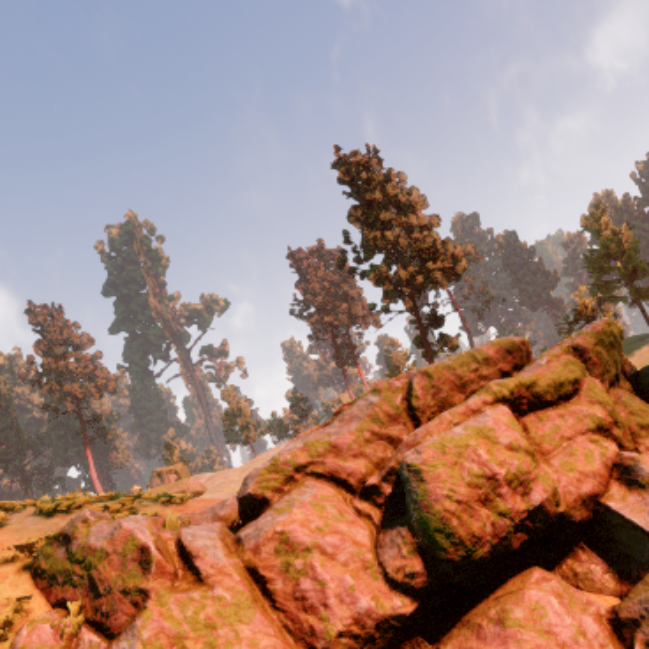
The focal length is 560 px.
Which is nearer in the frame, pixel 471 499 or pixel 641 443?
pixel 471 499

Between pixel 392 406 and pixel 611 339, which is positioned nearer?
pixel 392 406

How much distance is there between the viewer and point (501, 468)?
6.54m

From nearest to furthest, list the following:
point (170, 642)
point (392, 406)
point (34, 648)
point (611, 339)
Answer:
point (170, 642)
point (34, 648)
point (392, 406)
point (611, 339)

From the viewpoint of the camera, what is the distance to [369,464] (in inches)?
307

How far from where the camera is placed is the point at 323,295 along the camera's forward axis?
70473 millimetres

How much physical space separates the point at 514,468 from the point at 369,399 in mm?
2624

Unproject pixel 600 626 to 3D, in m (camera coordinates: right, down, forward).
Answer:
(3.29, 3.60, 5.98)

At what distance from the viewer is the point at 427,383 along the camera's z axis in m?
8.58

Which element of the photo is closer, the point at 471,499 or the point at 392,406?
the point at 471,499

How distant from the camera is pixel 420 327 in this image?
39997mm

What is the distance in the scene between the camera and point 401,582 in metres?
6.20

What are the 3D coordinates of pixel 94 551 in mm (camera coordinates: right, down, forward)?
(-2752, 2778, 6904)

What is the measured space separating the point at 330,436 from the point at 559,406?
3.52m

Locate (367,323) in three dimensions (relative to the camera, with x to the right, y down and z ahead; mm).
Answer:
(5829, 236, 72111)

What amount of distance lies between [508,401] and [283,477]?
3.37 meters

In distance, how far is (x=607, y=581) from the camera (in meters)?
6.81

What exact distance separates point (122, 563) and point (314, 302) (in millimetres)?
64474

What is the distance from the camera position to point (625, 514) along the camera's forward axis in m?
6.92

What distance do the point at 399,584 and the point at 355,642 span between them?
803 millimetres

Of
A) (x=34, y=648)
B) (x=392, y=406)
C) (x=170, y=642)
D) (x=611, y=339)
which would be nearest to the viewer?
(x=170, y=642)

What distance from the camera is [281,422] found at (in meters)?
76.1

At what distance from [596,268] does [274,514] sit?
50.5m
